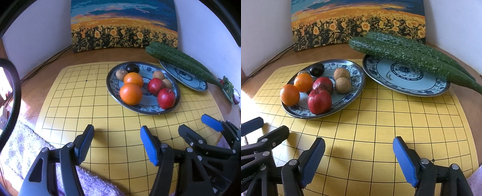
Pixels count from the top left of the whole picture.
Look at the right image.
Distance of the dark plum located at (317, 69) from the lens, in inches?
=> 7.8 in from the camera.
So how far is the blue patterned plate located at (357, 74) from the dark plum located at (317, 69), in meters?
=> I get 0.075 m.
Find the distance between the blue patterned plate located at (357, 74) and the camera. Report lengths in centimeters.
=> Somewhere near 19.8 cm.
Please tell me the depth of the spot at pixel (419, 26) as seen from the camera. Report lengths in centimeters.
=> It's roughly 31.4 cm from the lens.
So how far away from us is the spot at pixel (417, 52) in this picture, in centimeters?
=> Roughly 17.4 cm from the viewpoint.
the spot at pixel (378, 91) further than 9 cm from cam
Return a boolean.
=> True
